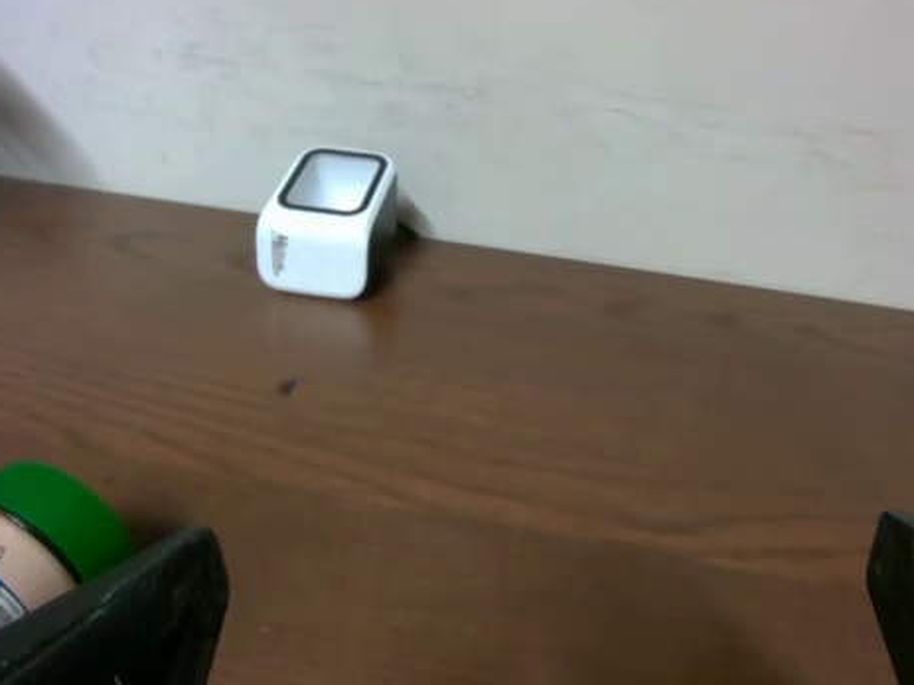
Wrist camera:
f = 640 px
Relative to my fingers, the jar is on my left.
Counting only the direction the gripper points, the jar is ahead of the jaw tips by 0.093 meters.
